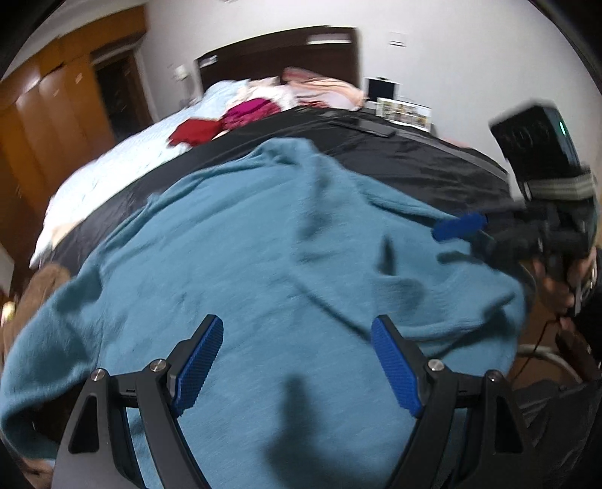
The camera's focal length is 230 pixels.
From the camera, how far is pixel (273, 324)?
19.1 cm.
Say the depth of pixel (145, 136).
128.4 cm.
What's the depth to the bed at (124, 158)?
107.2 cm.
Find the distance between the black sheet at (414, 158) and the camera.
38.4 cm.
